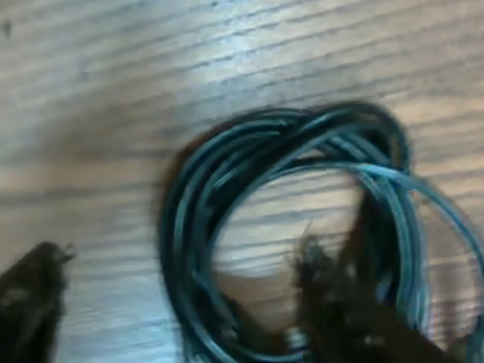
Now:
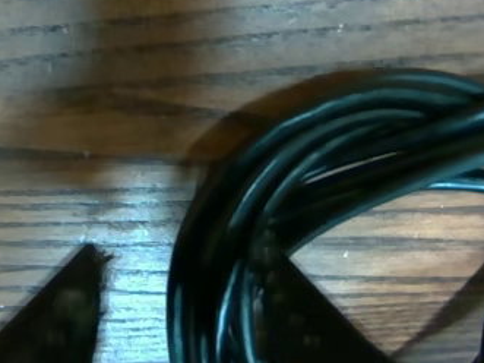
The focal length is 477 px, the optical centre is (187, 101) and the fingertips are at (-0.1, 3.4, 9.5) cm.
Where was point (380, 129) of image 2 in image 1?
[259, 144]
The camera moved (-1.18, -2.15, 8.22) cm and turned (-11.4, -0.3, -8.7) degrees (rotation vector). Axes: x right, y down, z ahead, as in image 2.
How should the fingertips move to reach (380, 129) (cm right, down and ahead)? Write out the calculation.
In image 1: (259, 144)
Lens distortion: small
Without the rotation = (259, 144) rotated by (11.4, 0.3, 8.7) degrees = (261, 60)
Shift in x = 261 - 380 = -119 px
Pixels from centre = 261 - 187 = 74 px
Depth = (focal length * move right - pixels from centre * move ahead) / shift = (477 * (-1.18) - 74 * 8.22) / (-119) = (-562.86 - 608.28) / (-119) = -1171.14 / (-119) = 9.8 cm
Right of the camera = (x - centre x) * depth / focal length = (380 - 187) * 9.8 / 477 = 4.0 cm
Down from the camera = (y - centre y) * depth / focal length = (129 - 101) * 9.8 / 477 = 0.6 cm
Offset = (right, down, depth) - fingertips = (4.0, 0.6, 9.8) - (-0.1, 3.4, 9.5) = (4.1, -2.8, 0.3) cm
If I closed now, would that point be between the fingertips? no
